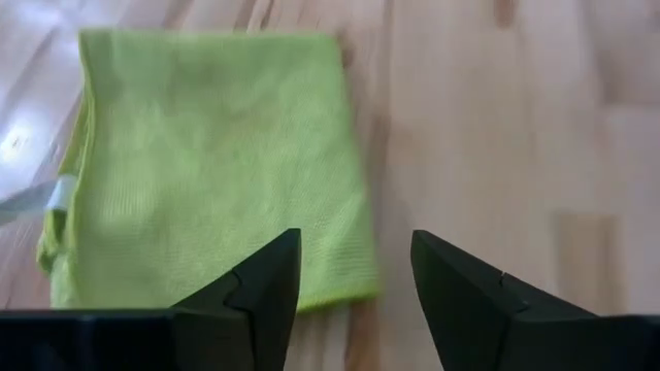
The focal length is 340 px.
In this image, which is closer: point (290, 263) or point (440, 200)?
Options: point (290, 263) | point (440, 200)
point (290, 263)
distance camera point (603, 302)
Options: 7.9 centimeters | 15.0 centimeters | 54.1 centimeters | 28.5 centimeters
15.0 centimeters
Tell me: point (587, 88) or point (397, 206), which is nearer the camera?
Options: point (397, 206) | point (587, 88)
point (397, 206)
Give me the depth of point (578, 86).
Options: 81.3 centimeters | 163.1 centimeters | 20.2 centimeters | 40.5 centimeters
20.2 centimeters
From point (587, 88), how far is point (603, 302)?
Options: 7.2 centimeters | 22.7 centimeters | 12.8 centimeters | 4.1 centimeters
12.8 centimeters
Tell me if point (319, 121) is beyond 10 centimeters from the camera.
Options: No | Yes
Yes
